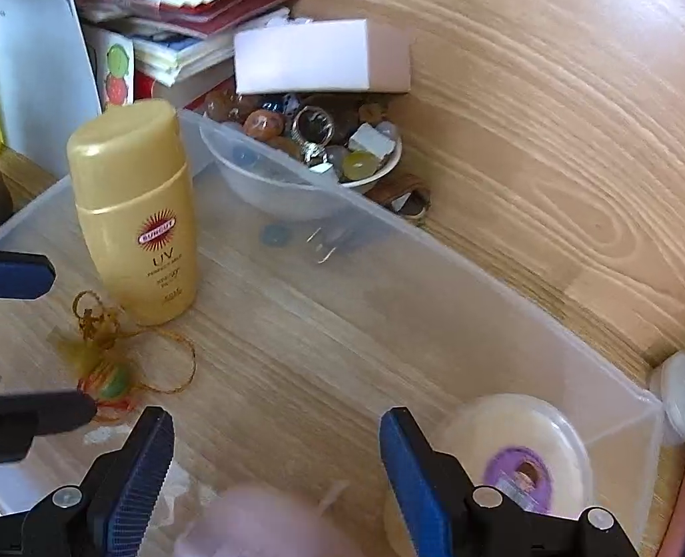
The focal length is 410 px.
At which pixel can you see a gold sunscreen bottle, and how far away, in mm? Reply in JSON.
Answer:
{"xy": [138, 212], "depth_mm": 129}

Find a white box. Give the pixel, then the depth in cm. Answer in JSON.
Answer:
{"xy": [321, 56], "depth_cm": 16.7}

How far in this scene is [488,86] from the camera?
207mm

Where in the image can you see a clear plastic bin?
[614,399]

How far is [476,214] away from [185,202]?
0.625 feet

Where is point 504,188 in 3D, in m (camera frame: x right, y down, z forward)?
(0.104, -0.057, 0.244)

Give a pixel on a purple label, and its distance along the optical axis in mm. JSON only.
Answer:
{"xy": [521, 459], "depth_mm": 116}

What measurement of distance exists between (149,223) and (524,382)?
0.16 meters

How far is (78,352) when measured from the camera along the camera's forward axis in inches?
6.51

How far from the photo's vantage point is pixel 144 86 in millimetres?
170

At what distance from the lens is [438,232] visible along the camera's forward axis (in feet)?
0.88

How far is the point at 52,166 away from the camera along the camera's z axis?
0.22 metres

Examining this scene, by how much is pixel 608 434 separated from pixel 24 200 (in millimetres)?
363

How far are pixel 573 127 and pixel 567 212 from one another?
56mm

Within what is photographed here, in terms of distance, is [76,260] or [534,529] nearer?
[534,529]

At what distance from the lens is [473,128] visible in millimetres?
229

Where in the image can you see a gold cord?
(108,376)

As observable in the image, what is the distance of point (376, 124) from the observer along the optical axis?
217mm

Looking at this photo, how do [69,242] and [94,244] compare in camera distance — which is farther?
[69,242]

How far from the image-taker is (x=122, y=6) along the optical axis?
136mm

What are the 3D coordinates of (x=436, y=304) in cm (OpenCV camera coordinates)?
(4.1, 1.1, 17.3)
